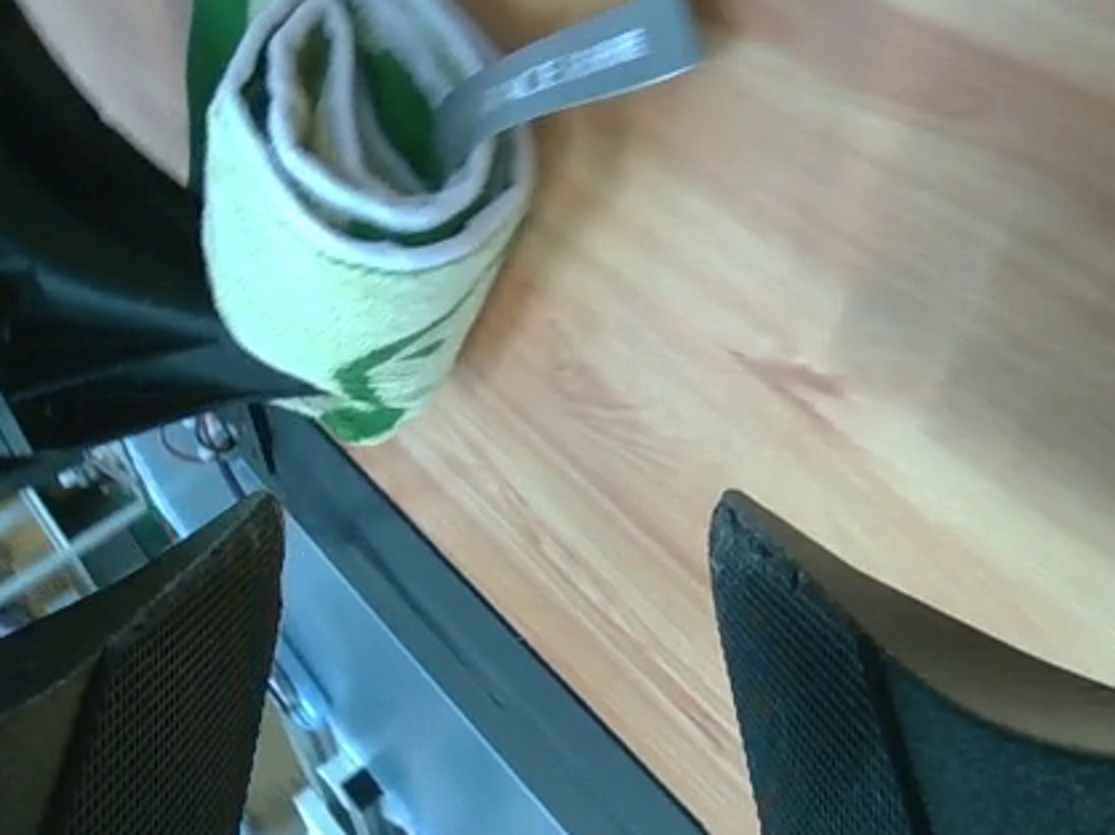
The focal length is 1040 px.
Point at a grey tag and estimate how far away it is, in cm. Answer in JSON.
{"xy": [644, 41], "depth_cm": 15.0}
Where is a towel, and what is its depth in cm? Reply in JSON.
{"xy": [353, 249], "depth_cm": 18.9}
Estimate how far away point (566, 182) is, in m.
0.198
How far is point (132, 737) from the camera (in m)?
0.090
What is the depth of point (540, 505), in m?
0.291
